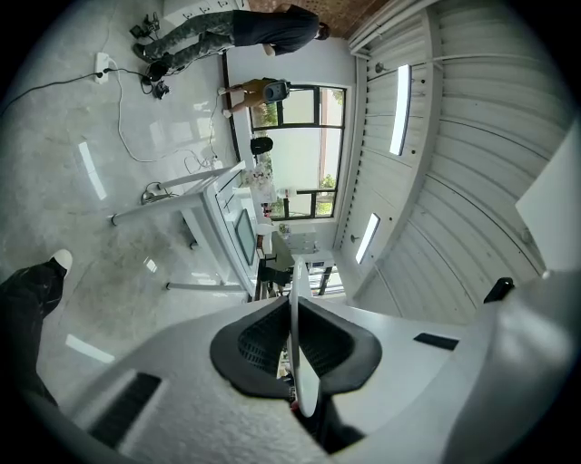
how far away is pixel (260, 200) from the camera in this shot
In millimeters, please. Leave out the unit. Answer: 3198
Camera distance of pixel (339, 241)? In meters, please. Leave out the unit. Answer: 4.674
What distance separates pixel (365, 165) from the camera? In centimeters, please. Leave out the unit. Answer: 275.5
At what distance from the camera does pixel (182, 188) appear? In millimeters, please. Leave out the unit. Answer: 1269
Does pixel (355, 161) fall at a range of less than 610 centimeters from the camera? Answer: Yes
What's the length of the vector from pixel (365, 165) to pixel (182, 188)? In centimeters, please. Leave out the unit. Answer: 343.8
